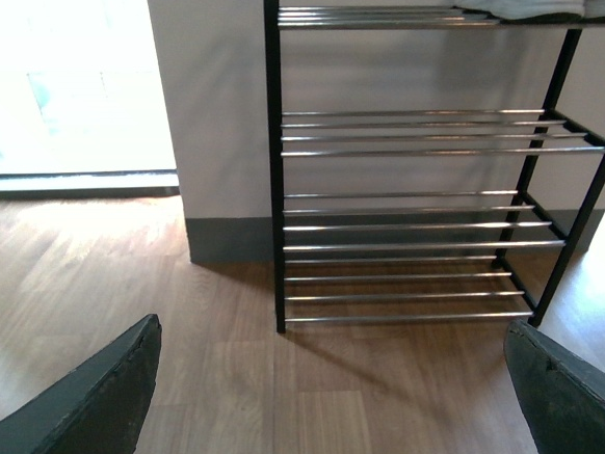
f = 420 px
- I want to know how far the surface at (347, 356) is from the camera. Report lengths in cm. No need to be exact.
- 72 cm
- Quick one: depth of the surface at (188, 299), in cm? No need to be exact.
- 84 cm
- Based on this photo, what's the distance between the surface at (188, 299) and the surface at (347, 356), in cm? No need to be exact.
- 34 cm
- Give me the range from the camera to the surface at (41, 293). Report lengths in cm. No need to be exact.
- 85 cm
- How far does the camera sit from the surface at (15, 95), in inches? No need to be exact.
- 47 in
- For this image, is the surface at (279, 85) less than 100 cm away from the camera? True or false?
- true
